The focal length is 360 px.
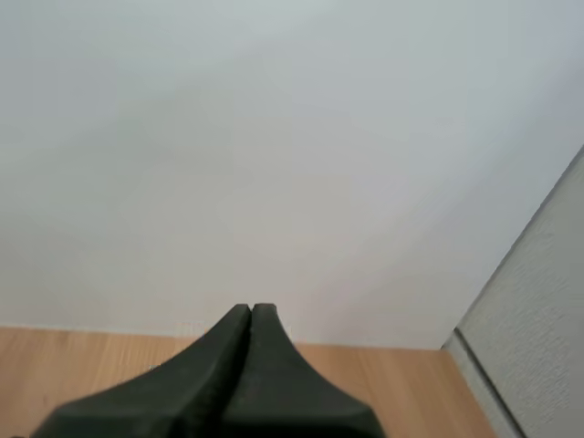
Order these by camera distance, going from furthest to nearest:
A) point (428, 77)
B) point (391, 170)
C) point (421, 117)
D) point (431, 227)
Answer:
point (431, 227), point (391, 170), point (421, 117), point (428, 77)

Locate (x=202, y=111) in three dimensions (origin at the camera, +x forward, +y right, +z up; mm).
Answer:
(306, -80, 96)

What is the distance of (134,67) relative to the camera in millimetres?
280

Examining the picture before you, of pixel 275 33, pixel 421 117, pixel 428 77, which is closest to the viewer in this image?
pixel 275 33

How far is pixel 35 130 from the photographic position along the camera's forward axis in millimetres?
297

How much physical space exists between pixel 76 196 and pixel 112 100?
106 millimetres

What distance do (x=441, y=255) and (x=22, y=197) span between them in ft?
1.51

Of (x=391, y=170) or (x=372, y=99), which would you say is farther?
(x=391, y=170)

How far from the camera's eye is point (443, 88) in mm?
321

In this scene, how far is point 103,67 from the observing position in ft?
0.91

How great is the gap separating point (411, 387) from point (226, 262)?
30.9 cm

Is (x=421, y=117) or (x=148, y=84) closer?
(x=148, y=84)

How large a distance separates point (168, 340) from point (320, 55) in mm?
382

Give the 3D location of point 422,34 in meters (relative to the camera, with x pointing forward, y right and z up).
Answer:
(0.291, 0.106, 0.157)

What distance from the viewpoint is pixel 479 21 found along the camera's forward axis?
0.29m

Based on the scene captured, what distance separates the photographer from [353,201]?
37.9 centimetres

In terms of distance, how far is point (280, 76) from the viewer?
0.30 meters

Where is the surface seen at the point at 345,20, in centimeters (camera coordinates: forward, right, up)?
(27.8, 4.1, 16.0)

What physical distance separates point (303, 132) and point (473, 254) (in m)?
0.28

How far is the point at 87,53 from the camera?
10.61 inches

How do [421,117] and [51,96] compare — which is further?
[421,117]

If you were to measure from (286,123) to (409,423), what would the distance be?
38.9 cm

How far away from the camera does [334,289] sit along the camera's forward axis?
45.2cm
